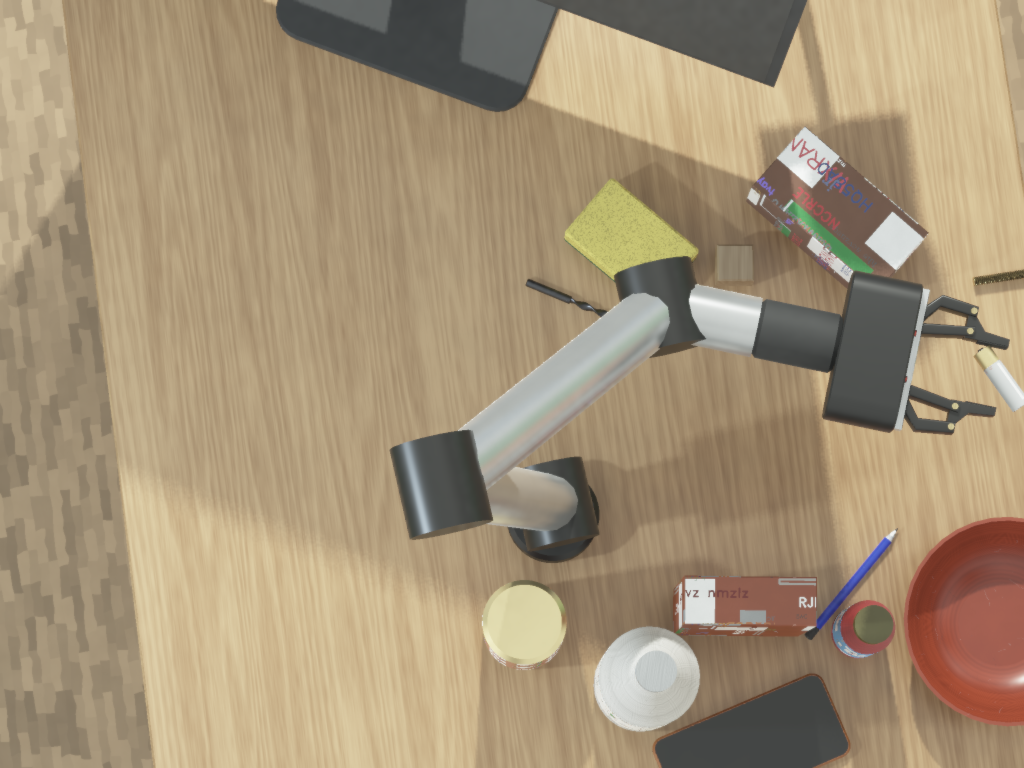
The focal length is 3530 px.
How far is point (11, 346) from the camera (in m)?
3.829
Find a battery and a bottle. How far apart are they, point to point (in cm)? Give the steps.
Battery: pixel (1000, 377), depth ≈ 254.9 cm
Bottle: pixel (646, 679), depth ≈ 256.9 cm
Gap across the image ≈ 33.6 cm
Depth gap = 256.9 − 254.9 = 2.0 cm
Straight-line distance = √(gap across the image² + depth gap²) = √(33.6² + 2.0²) = 33.7 cm
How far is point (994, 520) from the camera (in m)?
2.834
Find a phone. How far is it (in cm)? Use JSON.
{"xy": [762, 732], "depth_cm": 285.6}
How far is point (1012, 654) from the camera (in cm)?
286.8
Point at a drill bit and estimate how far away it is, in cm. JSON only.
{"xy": [563, 297], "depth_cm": 289.8}
